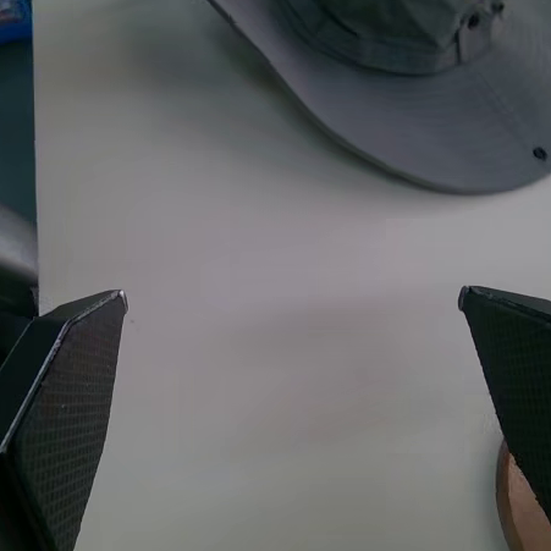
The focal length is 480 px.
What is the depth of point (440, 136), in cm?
26.6
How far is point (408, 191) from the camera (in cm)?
26.3
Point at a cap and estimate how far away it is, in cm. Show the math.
Location: (425, 58)
Opposite edges: (297, 29), (491, 29)
Size in pixels = 491 - 297 = 194 px
True size ≈ 10.9 cm
Distance from the camera = focal length * true size / size in pixels = 480 * 10.9 / 194 = 27.0 cm
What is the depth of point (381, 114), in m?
0.263
